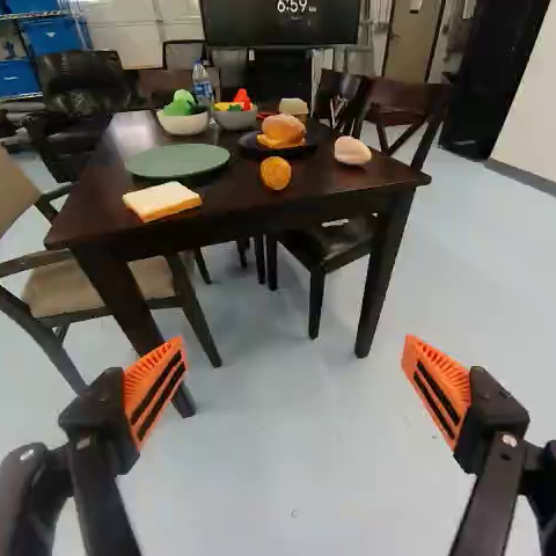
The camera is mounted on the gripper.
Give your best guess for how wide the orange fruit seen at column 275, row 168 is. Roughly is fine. 0.06 metres
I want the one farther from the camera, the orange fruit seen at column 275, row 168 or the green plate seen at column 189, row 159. The green plate
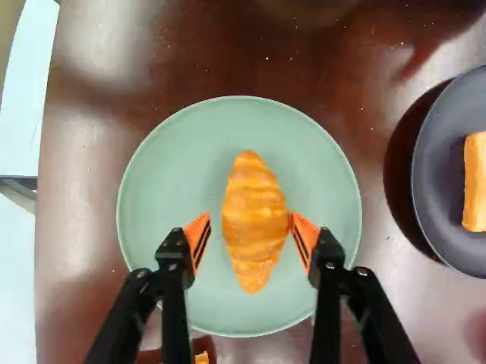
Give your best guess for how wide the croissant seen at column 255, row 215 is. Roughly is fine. 0.06 metres
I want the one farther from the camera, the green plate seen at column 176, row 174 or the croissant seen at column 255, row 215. The green plate
